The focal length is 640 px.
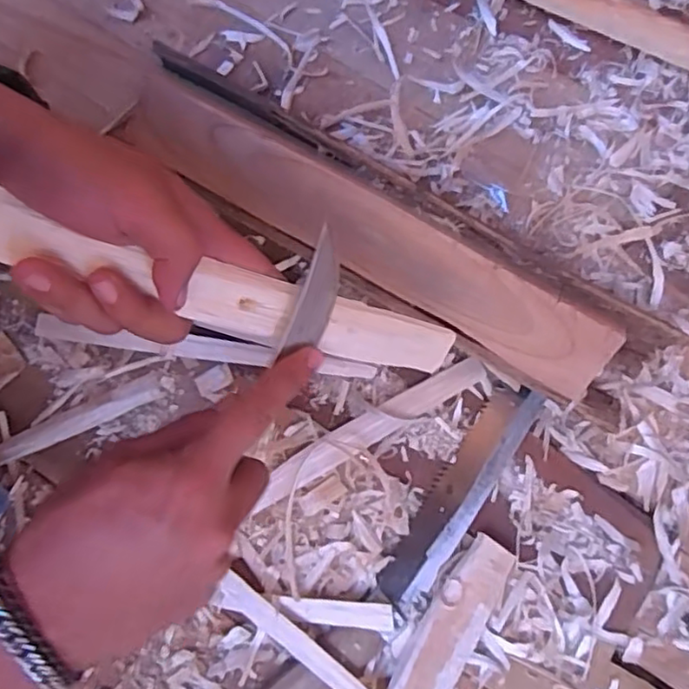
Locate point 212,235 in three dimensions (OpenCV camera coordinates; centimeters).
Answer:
(-5.9, -4.9, 28.5)

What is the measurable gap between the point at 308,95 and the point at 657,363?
0.349 m

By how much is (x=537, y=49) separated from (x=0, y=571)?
525 millimetres

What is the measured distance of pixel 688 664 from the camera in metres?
0.471

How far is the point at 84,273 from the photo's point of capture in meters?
0.264

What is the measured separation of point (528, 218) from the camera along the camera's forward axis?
1.684ft

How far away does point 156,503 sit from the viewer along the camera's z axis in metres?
0.261

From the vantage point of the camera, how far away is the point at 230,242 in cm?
29.2

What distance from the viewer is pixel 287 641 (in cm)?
44.5

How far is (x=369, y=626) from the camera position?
0.448m

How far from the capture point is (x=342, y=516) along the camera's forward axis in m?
0.474

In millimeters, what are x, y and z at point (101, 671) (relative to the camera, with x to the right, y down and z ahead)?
(-170, 227, 461)

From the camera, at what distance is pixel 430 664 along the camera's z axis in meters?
0.444

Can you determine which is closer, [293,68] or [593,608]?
[593,608]

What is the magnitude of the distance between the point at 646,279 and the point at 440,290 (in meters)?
0.171

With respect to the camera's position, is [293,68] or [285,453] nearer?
[285,453]

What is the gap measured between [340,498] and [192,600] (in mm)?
200

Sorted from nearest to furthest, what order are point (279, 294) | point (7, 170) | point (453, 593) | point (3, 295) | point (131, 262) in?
point (7, 170) → point (131, 262) → point (279, 294) → point (453, 593) → point (3, 295)

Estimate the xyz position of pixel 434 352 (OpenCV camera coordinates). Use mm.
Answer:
(49, 4, 358)

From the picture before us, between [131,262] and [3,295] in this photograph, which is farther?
[3,295]

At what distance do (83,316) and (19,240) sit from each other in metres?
0.040

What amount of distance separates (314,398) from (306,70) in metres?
0.274

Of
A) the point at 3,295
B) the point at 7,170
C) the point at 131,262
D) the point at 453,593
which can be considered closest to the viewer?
the point at 7,170
